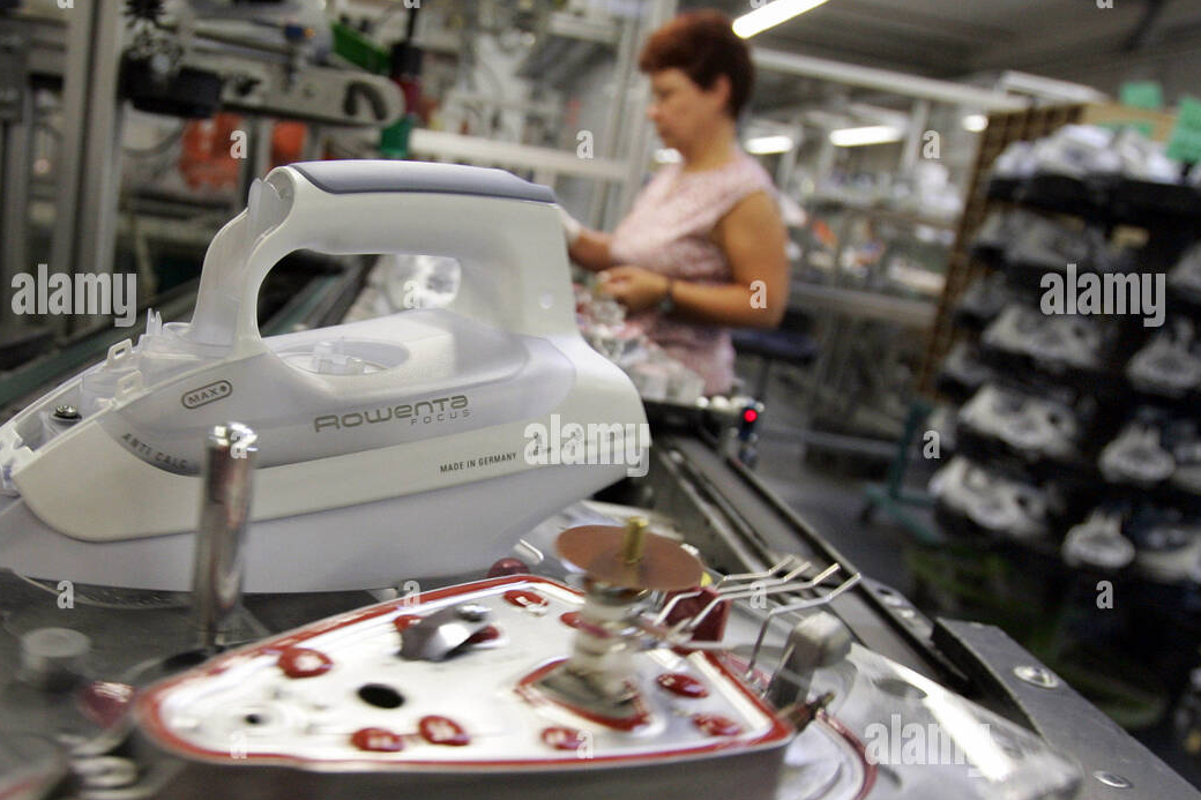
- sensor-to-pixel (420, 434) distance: 126 centimeters
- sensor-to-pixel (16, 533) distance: 113 centimeters
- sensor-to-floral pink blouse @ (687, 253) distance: 265 centimeters
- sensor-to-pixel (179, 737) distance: 84 centimeters
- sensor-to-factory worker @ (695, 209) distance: 262 centimeters
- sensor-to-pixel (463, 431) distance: 128 centimeters
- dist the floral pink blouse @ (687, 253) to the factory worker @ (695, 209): 9 centimeters
